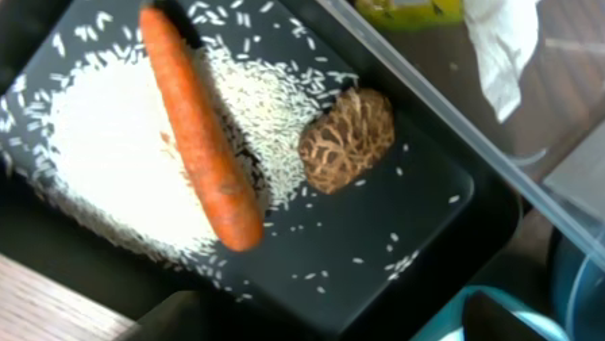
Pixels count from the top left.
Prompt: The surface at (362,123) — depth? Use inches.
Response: approximately 9.3 in

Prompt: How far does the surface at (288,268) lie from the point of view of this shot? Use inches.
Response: approximately 11.3 in

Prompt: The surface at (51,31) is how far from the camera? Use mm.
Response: approximately 222 mm

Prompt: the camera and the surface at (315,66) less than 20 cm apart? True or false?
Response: false

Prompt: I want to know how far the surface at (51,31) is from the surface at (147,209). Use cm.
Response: approximately 10.5 cm

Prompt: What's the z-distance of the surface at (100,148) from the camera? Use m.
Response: approximately 0.247 m

